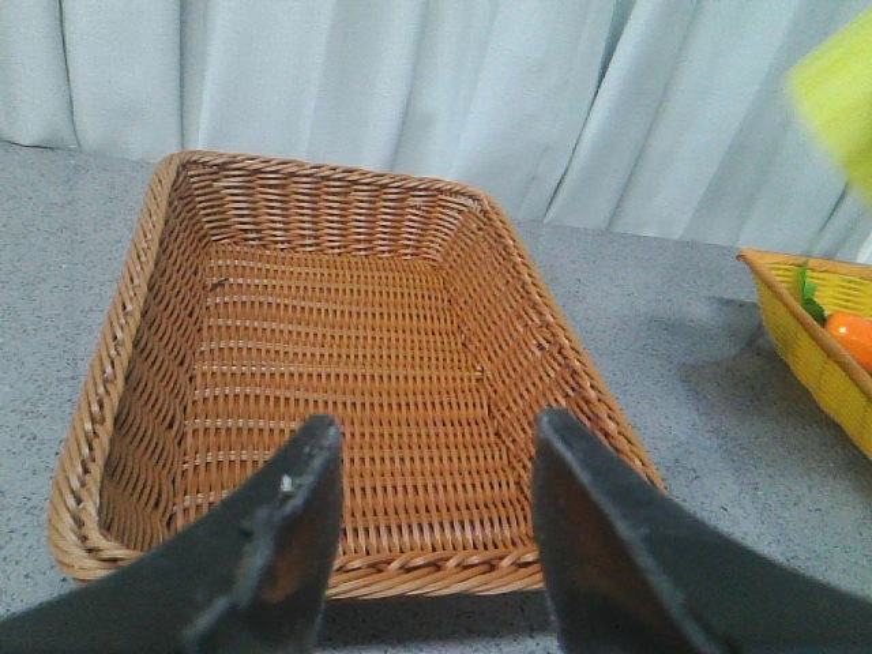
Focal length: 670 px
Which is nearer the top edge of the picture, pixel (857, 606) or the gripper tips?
The gripper tips are nearer the top of the picture than pixel (857, 606).
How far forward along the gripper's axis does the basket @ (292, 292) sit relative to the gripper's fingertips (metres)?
Counting only the direction the gripper points, the basket @ (292, 292) is ahead of the jaw tips by 0.324 metres.
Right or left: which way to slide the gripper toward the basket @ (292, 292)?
In the photo, the basket @ (292, 292) is found to the left of the gripper.
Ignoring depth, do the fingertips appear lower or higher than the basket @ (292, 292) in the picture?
The fingertips are lower in the picture.
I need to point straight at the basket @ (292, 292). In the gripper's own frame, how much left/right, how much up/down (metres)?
To line the gripper up with the basket @ (292, 292) in its own frame, it should move 0.091 metres left and 0.080 metres down.
